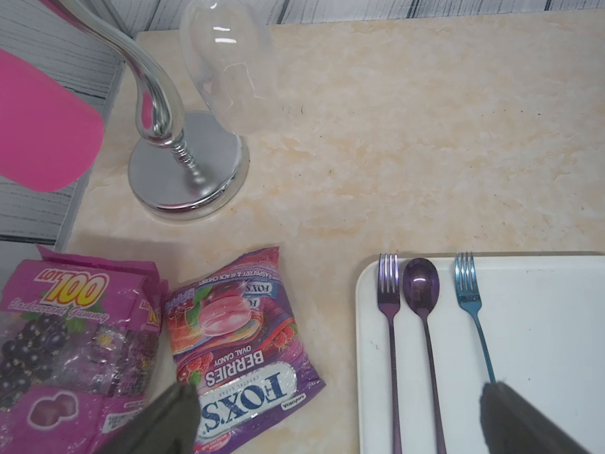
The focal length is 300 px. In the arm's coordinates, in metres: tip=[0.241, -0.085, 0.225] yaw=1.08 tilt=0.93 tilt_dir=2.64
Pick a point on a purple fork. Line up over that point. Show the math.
Purple fork: pixel (388, 303)
Going straight down, the gripper lands at: (327, 381)
Offset right in the image ≈ 0.063 m
Offset up in the image ≈ 0.065 m
Image right, in the arm's axes = (cos(yaw), sin(yaw)) = (cos(1.08), sin(1.08)) = (0.471, 0.882)
Image up, in the arm's axes = (-sin(yaw), cos(yaw)) = (-0.882, 0.471)
Move = offset right × image right + offset up × image up = 0.063 × (0.471, 0.882) + 0.065 × (-0.882, 0.471) = (-0.028, 0.086) m
Goal = tip + move = (0.241, -0.085) + (-0.028, 0.086) = (0.213, 0.001) m
Length of the move = √((-0.028)² + 0.086²) = 0.090 m
Lined up before moving (within 0.02 m)? 0.090 ≥ 0.02, so no
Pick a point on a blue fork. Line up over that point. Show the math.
Blue fork: pixel (468, 303)
Going straight down, the gripper lands at: (327, 381)
Offset right in the image ≈ 0.144 m
Offset up in the image ≈ 0.064 m
Image right, in the arm's axes = (cos(yaw), sin(yaw)) = (cos(1.08), sin(1.08)) = (0.471, 0.882)
Image up, in the arm's axes = (-sin(yaw), cos(yaw)) = (-0.882, 0.471)
Move = offset right × image right + offset up × image up = 0.144 × (0.471, 0.882) + 0.064 × (-0.882, 0.471) = (0.011, 0.157) m
Goal = tip + move = (0.241, -0.085) + (0.011, 0.157) = (0.252, 0.072) m
Length of the move = √(0.011² + 0.157²) = 0.157 m
Lined up before moving (within 0.02 m)? 0.157 ≥ 0.02, so no
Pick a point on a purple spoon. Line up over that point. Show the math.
Purple spoon: pixel (421, 289)
Going straight down, the gripper lands at: (327, 381)
Offset right in the image ≈ 0.095 m
Offset up in the image ≈ 0.077 m
Image right, in the arm's axes = (cos(yaw), sin(yaw)) = (cos(1.08), sin(1.08)) = (0.471, 0.882)
Image up, in the arm's axes = (-sin(yaw), cos(yaw)) = (-0.882, 0.471)
Move = offset right × image right + offset up × image up = 0.095 × (0.471, 0.882) + 0.077 × (-0.882, 0.471) = (-0.023, 0.120) m
Goal = tip + move = (0.241, -0.085) + (-0.023, 0.120) = (0.218, 0.035) m
Length of the move = √((-0.023)² + 0.120²) = 0.122 m
Lined up before moving (within 0.02 m)? 0.122 ≥ 0.02, so no
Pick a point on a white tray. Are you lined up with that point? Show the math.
White tray: pixel (587, 354)
Going straight down, the gripper lands at: (327, 381)
Offset right in the image ≈ 0.250 m
Offset up in the image ≈ 0.019 m
Image right, in the arm's axes = (cos(yaw), sin(yaw)) = (cos(1.08), sin(1.08)) = (0.471, 0.882)
Image up, in the arm's axes = (-sin(yaw), cos(yaw)) = (-0.882, 0.471)
Move = offset right × image right + offset up × image up = 0.250 × (0.471, 0.882) + 0.019 × (-0.882, 0.471) = (0.101, 0.229) m
Goal = tip + move = (0.241, -0.085) + (0.101, 0.229) = (0.342, 0.144) m
Length of the move = √(0.101² + 0.229²) = 0.250 m
Lined up (within 0.02 m)? 0.250 ≥ 0.02, so no
